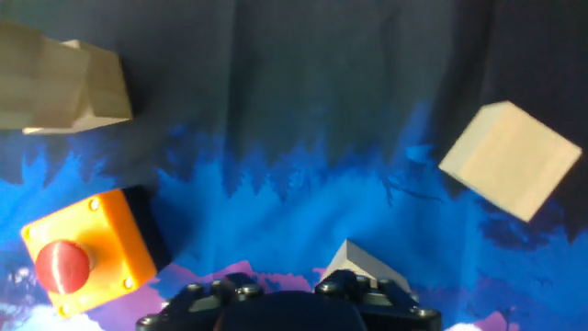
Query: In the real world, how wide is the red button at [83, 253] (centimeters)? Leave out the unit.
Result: 4.0
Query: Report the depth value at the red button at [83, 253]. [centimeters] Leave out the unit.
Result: 29.3
